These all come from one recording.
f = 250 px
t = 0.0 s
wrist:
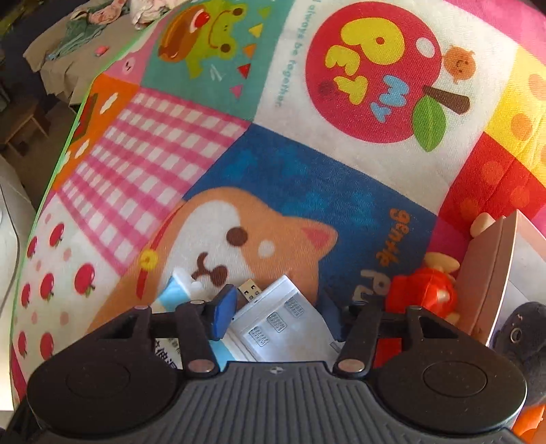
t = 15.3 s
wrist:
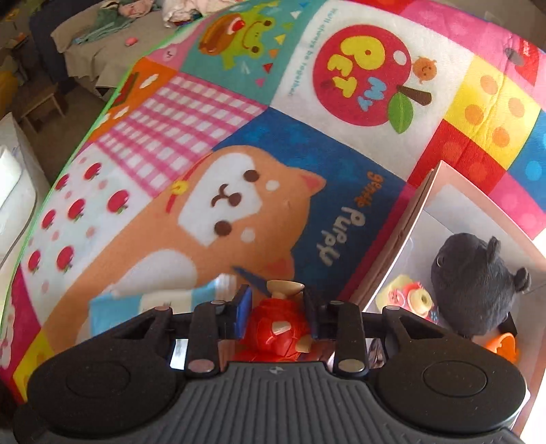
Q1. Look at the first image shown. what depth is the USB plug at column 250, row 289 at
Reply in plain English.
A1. Its depth is about 176 mm.

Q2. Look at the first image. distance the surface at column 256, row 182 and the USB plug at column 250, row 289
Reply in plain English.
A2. ~89 mm

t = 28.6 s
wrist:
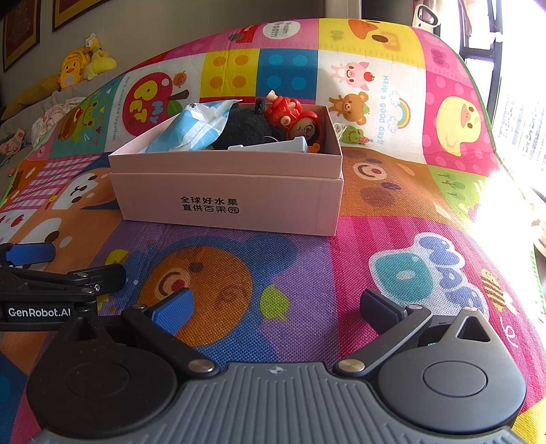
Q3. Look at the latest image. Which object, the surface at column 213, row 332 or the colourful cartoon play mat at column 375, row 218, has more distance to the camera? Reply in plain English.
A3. Farther: the colourful cartoon play mat at column 375, row 218

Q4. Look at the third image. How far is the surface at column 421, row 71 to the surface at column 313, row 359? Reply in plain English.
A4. It comes to 481 mm.

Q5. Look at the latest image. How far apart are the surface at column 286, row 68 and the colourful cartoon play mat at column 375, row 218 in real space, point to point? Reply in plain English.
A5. About 305 mm, straight-line.

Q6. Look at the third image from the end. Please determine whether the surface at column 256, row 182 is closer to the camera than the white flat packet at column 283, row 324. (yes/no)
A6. No.

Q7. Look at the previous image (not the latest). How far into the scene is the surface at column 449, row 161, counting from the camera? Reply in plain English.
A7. I'd say 236 mm.

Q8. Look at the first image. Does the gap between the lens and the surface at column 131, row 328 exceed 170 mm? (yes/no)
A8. No.

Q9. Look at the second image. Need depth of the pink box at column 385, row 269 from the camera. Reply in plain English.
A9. I'd estimate 142 mm.

